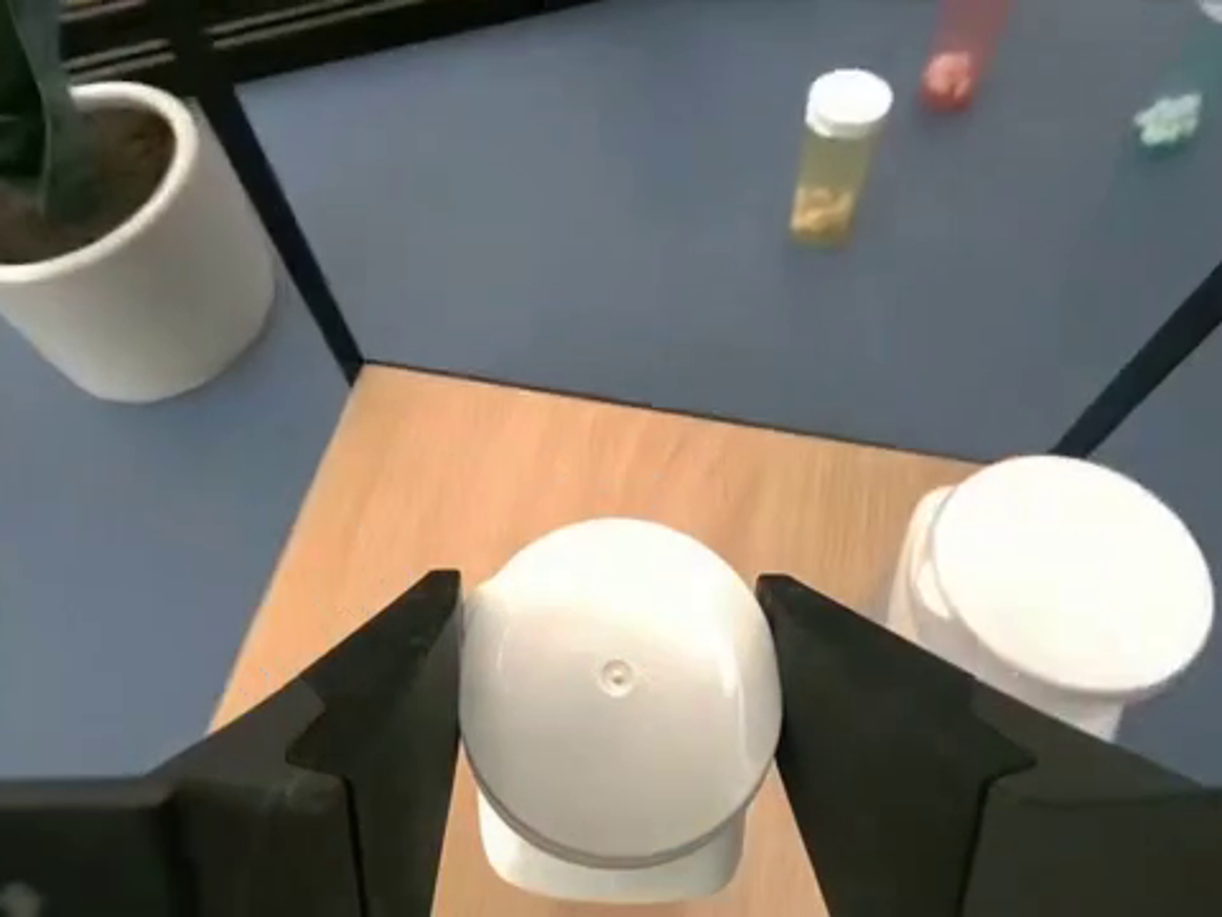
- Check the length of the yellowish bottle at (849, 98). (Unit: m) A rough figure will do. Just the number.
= 0.06
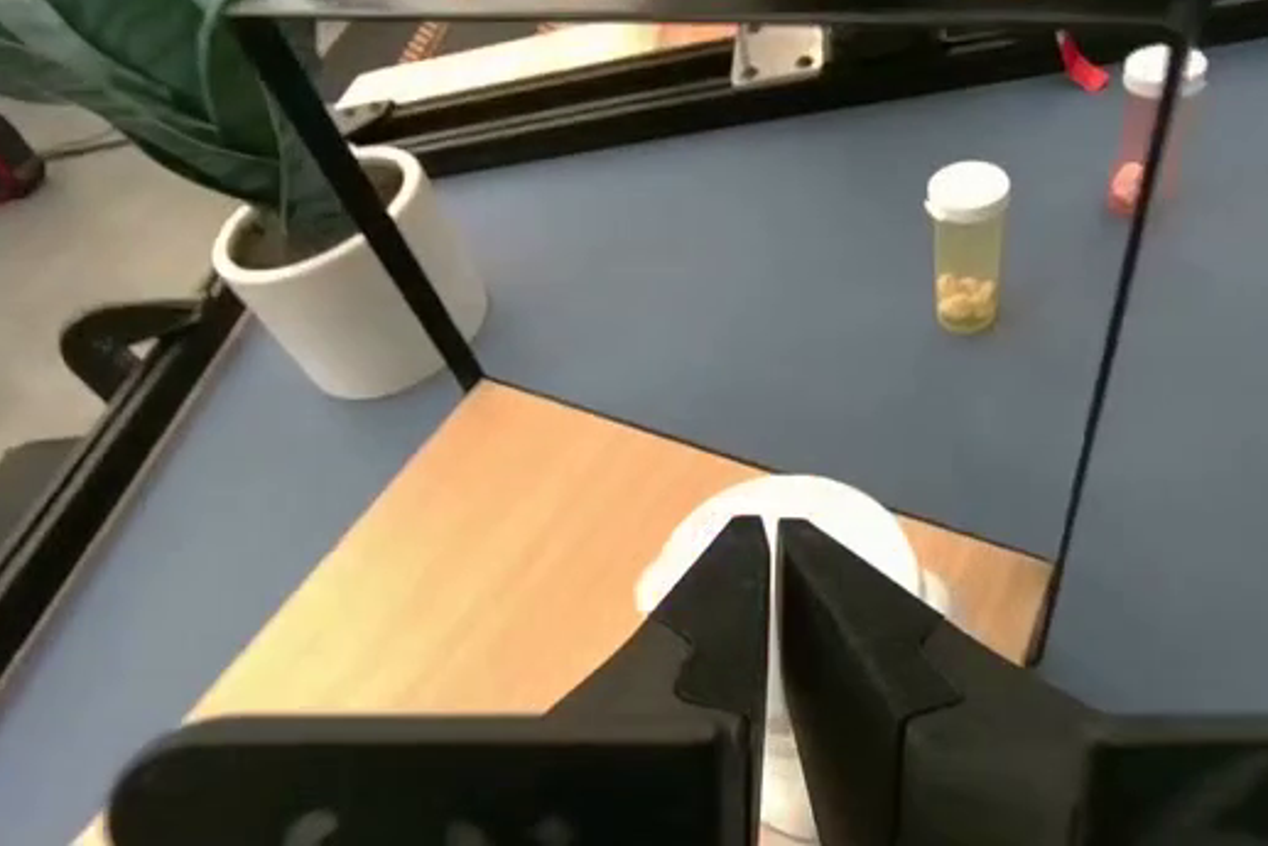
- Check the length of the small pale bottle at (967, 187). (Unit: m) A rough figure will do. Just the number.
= 0.07
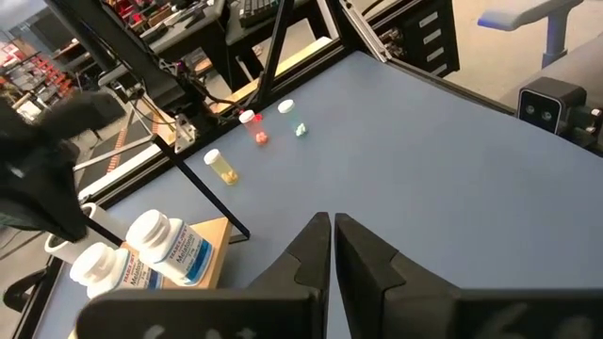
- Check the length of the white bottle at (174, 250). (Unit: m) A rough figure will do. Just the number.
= 0.09
